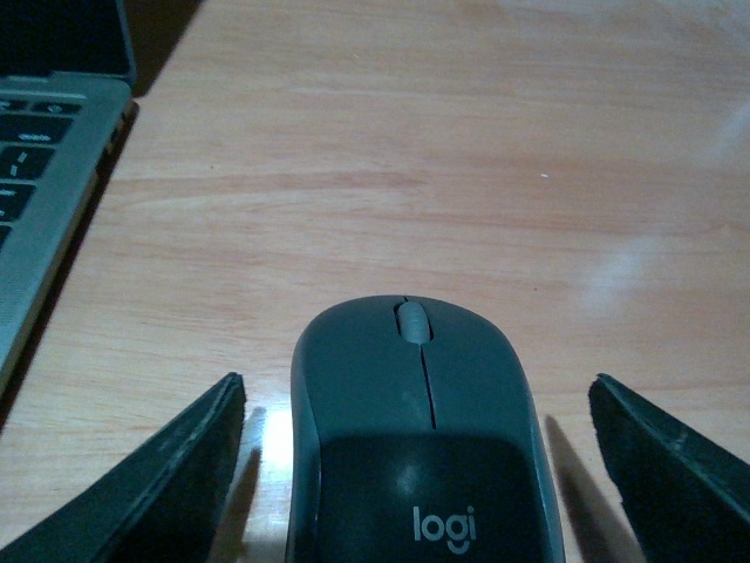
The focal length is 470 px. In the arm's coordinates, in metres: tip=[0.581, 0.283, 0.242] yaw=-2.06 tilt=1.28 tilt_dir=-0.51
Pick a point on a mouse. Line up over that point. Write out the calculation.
Mouse: pixel (420, 460)
Spot straight below the gripper: (412, 391)
Gap right in the picture ~ 0.000 m
Gap up in the picture ~ -0.016 m
Picture right, in the arm's axes = (cos(yaw), sin(yaw)) = (cos(-2.06), sin(-2.06)) = (-0.470, -0.883)
Picture up, in the arm's axes = (-sin(yaw), cos(yaw)) = (0.883, -0.470)
Move = gap right * picture right + gap up * picture up = 0.000 * (-0.470, -0.883) + (-0.016) * (0.883, -0.470) = (-0.014, 0.008) m
Target = tip + move = (0.581, 0.283) + (-0.014, 0.008) = (0.567, 0.291) m
Distance to move = sqrt((-0.014)**2 + 0.008**2) = 0.016 m
Lined up before moving (within 0.02 m)? 0.016 < 0.02, so yes
